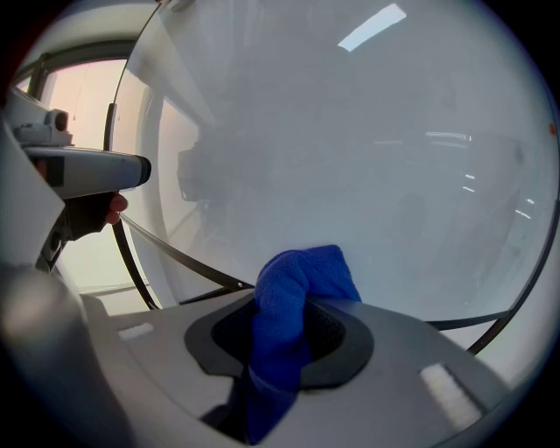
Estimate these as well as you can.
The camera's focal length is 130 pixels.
(1) So how far away from us is the point at <333, 304> in this picture? Answer in a sentence.
Solution: In this image, the depth of the point at <333, 304> is roughly 7.1cm.
(2) So how far away from us is the point at <226, 317> in this picture? Answer in a sentence.
Solution: In this image, the depth of the point at <226, 317> is roughly 6.0cm.
(3) So how far away from us is the point at <323, 270> in this picture? Answer in a sentence.
Solution: In this image, the depth of the point at <323, 270> is roughly 8.9cm.
(4) So how far away from us is the point at <326, 305> in this picture? Answer in a sentence.
Solution: In this image, the depth of the point at <326, 305> is roughly 7.0cm.
(5) So how far away from us is the point at <265, 324> in this picture? Answer in a sentence.
Solution: In this image, the depth of the point at <265, 324> is roughly 6.9cm.
(6) So how far away from us is the point at <305, 276> in this picture? Answer in a sentence.
Solution: In this image, the depth of the point at <305, 276> is roughly 8.9cm.
